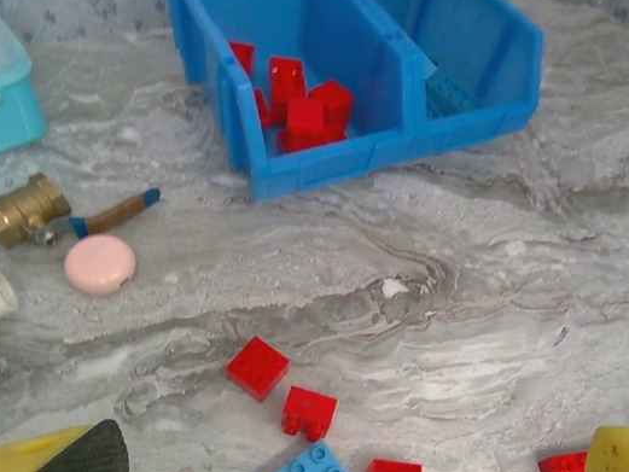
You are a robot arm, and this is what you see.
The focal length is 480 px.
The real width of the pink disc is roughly 4.7 cm.
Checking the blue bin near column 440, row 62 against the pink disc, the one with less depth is the pink disc.
